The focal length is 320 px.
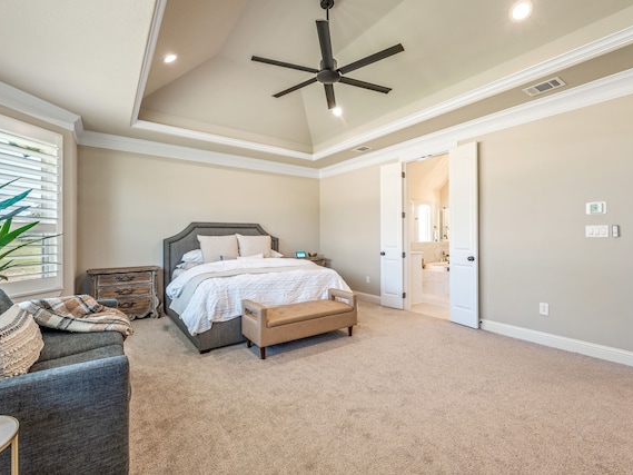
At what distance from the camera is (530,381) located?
8.47 ft

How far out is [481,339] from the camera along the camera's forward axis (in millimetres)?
3588

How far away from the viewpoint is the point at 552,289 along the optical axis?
339cm

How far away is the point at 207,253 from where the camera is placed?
15.8ft

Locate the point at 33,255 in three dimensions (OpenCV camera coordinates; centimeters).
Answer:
(-256, 16, 287)

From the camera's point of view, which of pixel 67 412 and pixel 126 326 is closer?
pixel 67 412

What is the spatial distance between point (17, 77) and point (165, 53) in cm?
132

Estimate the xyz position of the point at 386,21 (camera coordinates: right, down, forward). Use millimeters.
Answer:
(770, -2370, 3461)

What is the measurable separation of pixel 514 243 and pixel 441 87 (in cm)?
206

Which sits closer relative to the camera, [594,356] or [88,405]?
[88,405]

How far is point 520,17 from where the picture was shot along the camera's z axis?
286cm

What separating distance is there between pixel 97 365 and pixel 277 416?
119 centimetres

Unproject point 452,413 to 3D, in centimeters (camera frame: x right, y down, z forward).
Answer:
(92, 119, 213)

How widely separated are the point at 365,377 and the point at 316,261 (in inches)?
143

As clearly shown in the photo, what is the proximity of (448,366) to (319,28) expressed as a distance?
3.21 meters

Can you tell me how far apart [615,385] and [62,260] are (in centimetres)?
544

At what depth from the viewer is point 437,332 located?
389 cm

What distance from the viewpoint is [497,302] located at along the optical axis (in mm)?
3839

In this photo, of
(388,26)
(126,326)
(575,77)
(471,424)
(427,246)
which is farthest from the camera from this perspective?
(427,246)

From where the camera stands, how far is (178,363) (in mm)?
2962

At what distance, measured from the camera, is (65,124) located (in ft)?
12.1

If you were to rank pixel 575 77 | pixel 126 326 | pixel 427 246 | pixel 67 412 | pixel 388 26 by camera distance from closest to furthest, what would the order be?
pixel 67 412 → pixel 126 326 → pixel 575 77 → pixel 388 26 → pixel 427 246

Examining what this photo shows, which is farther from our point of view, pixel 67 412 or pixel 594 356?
pixel 594 356
